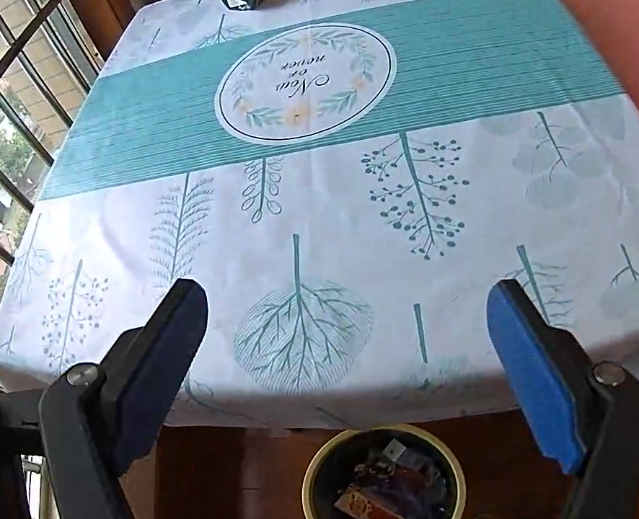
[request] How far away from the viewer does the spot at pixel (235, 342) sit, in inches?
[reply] About 12.7 in.
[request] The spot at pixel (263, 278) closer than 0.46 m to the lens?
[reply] yes
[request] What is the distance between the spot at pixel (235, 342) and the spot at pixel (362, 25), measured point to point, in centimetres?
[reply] I'd say 39.1 cm.
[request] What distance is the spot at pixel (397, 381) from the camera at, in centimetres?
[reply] Around 28.1 cm.
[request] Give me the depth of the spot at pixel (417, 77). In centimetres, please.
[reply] It's 40.9 cm away.
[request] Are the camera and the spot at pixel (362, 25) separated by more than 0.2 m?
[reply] yes
